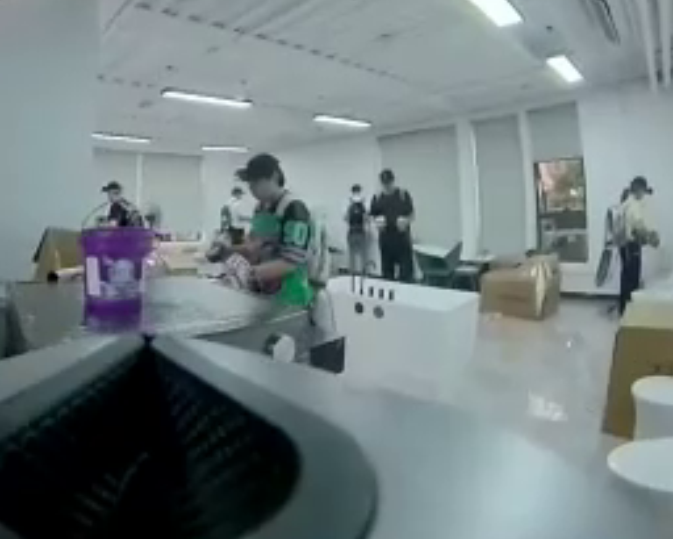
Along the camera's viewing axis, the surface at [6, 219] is 1.43 m out.
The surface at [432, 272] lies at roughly 5.41 m from the camera.
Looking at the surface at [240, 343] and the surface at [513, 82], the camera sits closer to the surface at [240, 343].
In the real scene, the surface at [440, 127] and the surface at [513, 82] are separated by 1.19 m, point to point.
